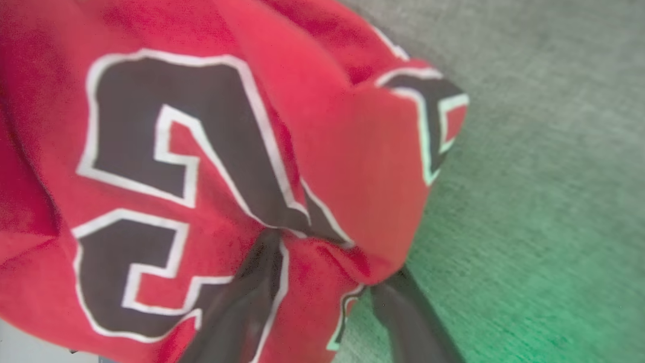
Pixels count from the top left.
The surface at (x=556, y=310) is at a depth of 7.0 centimeters.
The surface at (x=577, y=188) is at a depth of 6.4 centimeters.
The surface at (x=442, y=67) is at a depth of 6.9 centimeters.
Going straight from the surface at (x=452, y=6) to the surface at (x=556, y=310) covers 7.5 centimeters.
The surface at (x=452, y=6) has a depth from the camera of 6.7 centimeters.
